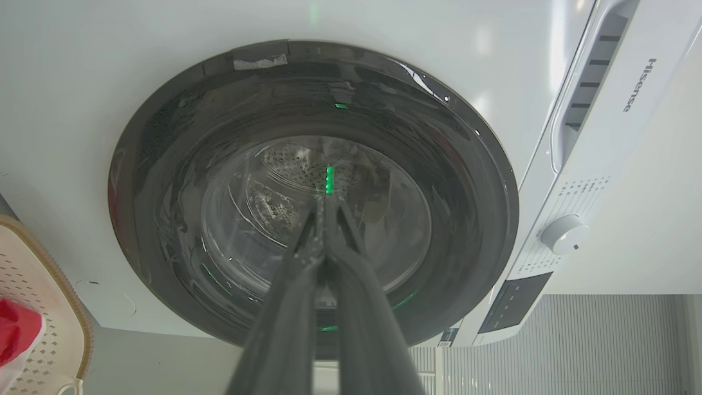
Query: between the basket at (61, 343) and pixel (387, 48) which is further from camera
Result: basket at (61, 343)
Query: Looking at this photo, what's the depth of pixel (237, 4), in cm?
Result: 27.5
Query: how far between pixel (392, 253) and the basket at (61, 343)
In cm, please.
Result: 50.5
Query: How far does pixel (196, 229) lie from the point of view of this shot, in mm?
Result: 414
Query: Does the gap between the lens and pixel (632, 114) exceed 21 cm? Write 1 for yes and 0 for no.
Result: 1
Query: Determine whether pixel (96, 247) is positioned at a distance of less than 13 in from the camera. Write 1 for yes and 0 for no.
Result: 0
